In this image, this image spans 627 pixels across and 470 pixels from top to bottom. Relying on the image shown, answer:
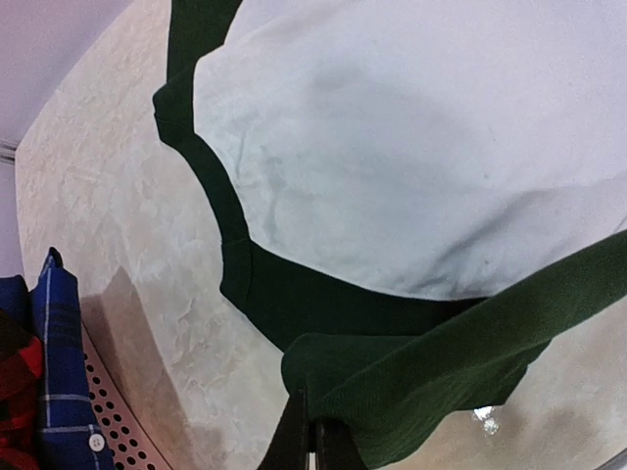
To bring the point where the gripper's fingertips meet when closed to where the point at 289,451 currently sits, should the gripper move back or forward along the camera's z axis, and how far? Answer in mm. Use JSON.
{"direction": "back", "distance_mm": 32}

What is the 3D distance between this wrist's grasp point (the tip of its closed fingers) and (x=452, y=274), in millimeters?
136

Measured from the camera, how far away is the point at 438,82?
0.208 meters

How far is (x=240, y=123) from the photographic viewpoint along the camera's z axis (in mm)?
259

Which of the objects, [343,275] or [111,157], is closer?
[343,275]

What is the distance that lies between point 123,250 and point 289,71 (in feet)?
0.750

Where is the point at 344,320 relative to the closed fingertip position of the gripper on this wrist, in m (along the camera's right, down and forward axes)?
(0.021, 0.007, 0.120)

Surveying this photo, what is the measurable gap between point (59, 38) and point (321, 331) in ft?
1.832

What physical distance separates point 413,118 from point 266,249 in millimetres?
138

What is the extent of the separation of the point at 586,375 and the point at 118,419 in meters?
0.398

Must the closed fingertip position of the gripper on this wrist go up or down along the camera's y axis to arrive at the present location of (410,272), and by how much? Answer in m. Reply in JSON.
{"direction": "up", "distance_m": 0.026}

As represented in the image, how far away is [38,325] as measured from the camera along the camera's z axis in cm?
18.3

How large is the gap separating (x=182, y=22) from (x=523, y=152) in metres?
0.358

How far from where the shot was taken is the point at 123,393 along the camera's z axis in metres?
0.284

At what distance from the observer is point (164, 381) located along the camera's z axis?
10.44 inches

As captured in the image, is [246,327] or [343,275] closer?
[343,275]

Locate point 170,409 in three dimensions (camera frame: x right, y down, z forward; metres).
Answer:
(-0.130, 0.167, 0.261)

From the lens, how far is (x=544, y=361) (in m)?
0.167

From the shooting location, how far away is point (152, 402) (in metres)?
0.269

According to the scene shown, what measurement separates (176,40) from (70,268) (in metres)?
0.294

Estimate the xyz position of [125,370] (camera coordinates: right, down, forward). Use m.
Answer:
(-0.189, 0.143, 0.284)

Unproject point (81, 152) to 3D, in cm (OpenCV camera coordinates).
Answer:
(-28.9, -9.8, 34.5)

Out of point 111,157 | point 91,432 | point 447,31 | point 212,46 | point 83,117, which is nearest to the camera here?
point 91,432

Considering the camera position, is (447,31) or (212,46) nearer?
(447,31)

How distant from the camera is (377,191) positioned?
0.706ft

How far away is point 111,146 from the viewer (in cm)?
32.2

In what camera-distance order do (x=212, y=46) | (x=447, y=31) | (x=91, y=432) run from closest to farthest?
(x=91, y=432) → (x=447, y=31) → (x=212, y=46)
